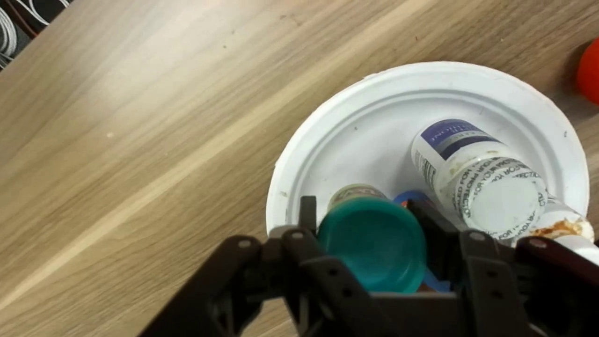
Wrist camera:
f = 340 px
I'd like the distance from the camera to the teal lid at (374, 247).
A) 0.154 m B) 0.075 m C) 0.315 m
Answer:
A) 0.154 m
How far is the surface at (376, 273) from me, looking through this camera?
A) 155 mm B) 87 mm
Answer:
A) 155 mm
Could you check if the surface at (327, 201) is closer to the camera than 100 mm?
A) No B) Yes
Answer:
A) No
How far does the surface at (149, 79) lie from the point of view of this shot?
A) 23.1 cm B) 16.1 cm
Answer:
A) 23.1 cm
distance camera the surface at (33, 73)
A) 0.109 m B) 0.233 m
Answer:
B) 0.233 m
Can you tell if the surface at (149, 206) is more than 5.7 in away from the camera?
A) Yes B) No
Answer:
A) Yes
